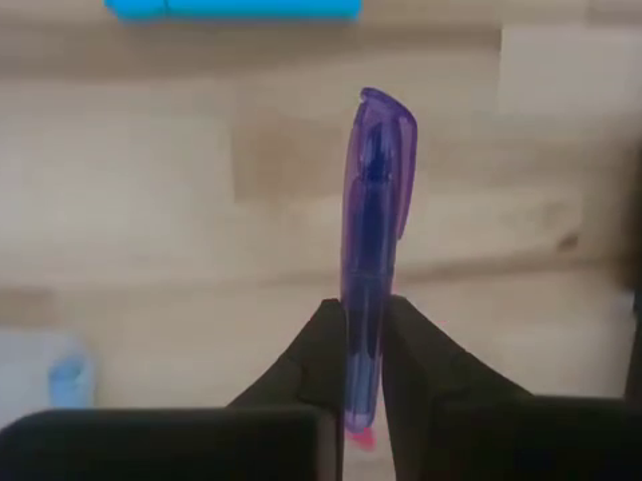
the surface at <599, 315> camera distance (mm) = 296
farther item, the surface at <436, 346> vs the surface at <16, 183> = surface at <16, 183>
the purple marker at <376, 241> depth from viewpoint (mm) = 99
